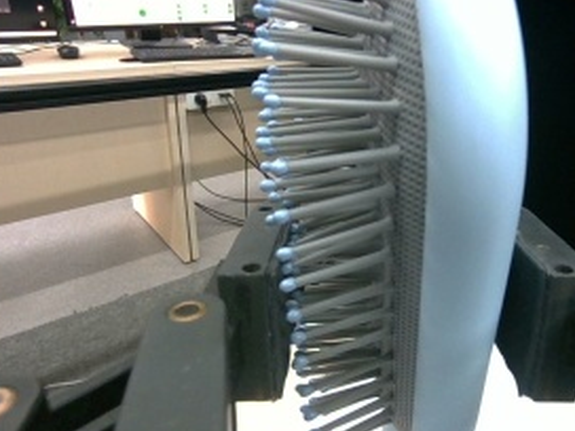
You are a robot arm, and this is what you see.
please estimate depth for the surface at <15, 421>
Estimated at 5.6cm.
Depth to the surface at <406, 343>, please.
Roughly 7.8cm.
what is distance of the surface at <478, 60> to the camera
It's roughly 5.8cm from the lens.
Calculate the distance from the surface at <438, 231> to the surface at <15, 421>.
Looks like 5.8cm.
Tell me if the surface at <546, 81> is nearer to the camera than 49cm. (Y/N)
N
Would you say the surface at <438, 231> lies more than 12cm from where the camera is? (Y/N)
N
